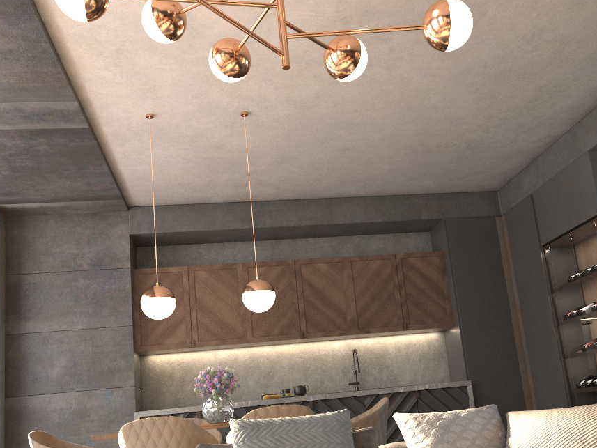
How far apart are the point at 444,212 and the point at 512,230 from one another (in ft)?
2.50

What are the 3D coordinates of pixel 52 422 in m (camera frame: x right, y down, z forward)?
(-2.33, 1.88, 5.75)

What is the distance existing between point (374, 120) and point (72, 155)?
247 centimetres

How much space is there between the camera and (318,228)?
681 cm

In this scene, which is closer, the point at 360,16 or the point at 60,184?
the point at 360,16

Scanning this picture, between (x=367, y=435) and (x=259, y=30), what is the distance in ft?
8.18

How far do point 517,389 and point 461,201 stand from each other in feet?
7.06

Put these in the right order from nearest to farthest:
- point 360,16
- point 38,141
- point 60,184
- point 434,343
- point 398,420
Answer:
point 398,420, point 360,16, point 38,141, point 60,184, point 434,343

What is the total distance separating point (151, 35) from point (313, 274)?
13.7ft

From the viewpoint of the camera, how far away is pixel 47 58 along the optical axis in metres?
3.86

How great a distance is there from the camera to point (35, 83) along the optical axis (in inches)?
162

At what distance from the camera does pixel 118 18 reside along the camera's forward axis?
3.65 m

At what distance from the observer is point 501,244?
682 centimetres

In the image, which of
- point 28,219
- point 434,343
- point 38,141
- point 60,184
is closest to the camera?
point 38,141

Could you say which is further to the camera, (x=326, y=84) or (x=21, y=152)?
(x=21, y=152)

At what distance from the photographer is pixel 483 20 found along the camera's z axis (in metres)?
3.95

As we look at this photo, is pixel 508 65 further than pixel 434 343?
No

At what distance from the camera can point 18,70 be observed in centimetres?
396

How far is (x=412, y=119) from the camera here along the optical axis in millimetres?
5155

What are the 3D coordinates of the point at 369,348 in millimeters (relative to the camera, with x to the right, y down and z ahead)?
(799, 1399, 6796)

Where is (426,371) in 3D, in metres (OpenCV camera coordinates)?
(1.45, 1.66, 6.79)

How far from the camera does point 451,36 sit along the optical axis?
7.83ft

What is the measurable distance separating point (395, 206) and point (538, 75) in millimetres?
2473
